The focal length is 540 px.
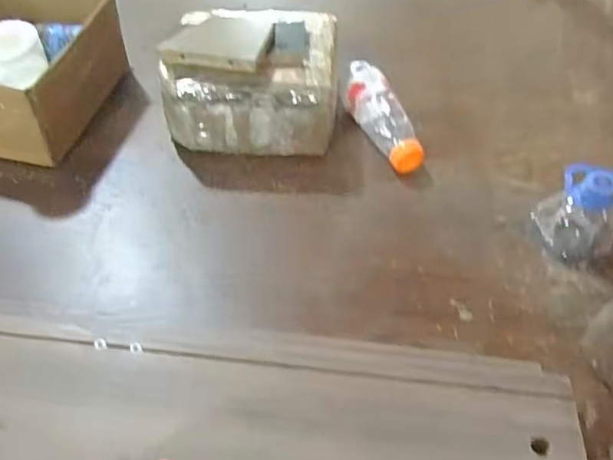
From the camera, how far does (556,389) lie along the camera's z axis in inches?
16.91

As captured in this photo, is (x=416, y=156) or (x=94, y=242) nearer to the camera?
(x=94, y=242)

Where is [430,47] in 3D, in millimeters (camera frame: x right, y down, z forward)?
(178, -272, 905)

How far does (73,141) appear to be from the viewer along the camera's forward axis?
72.5cm

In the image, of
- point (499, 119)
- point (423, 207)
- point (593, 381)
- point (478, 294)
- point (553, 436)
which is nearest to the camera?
point (553, 436)

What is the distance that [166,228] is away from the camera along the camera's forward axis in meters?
0.662

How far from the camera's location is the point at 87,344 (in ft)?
1.370

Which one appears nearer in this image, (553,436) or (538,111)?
(553,436)

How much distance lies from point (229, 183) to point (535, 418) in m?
0.454

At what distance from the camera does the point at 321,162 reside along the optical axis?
0.744 m

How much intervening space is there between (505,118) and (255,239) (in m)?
0.394

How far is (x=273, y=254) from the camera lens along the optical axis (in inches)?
25.50

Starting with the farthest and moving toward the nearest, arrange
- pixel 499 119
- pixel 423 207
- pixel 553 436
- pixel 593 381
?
pixel 499 119 → pixel 423 207 → pixel 593 381 → pixel 553 436

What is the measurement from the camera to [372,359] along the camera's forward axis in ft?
1.446

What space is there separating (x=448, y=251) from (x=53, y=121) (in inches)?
20.43

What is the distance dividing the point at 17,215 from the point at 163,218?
18.7 cm

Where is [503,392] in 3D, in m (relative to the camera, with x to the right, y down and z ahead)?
(0.145, 0.124, 0.419)

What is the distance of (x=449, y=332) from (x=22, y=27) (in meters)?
0.612

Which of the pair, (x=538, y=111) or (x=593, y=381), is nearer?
(x=593, y=381)

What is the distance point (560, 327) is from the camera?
603 mm

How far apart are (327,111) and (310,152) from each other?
63mm

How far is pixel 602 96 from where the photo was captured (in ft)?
2.738

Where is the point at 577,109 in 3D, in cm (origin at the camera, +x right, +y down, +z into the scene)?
(35.5, -15.5, 82.3)
